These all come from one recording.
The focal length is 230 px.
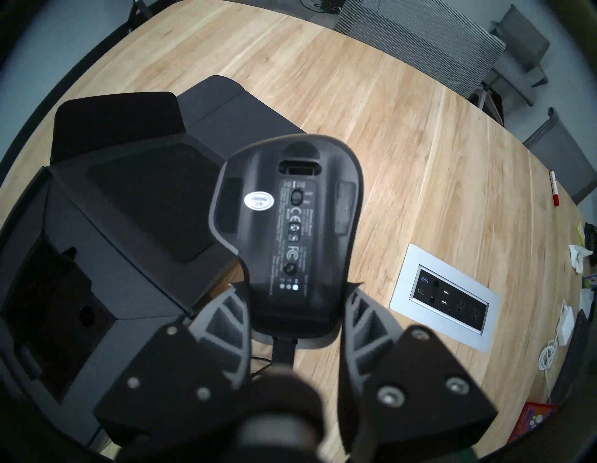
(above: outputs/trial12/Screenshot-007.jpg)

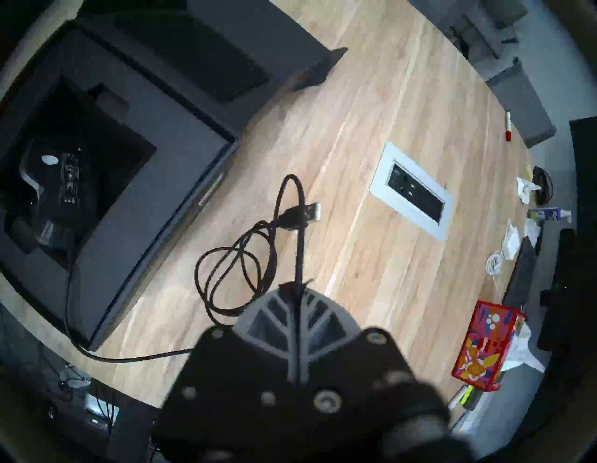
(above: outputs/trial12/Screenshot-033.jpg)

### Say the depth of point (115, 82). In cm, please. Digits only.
15.6

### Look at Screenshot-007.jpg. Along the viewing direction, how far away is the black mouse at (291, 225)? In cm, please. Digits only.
10.9

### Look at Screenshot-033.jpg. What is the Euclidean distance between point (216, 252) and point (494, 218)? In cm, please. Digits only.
78.0

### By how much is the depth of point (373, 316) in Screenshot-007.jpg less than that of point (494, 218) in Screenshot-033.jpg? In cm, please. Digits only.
52.2

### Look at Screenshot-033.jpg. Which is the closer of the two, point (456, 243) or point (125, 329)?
point (125, 329)

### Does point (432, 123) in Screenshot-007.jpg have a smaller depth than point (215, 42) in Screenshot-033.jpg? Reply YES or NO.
NO.

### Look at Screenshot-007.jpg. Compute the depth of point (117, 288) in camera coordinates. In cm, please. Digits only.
16.9

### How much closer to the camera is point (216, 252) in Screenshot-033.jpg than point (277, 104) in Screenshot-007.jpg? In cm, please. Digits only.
9.8

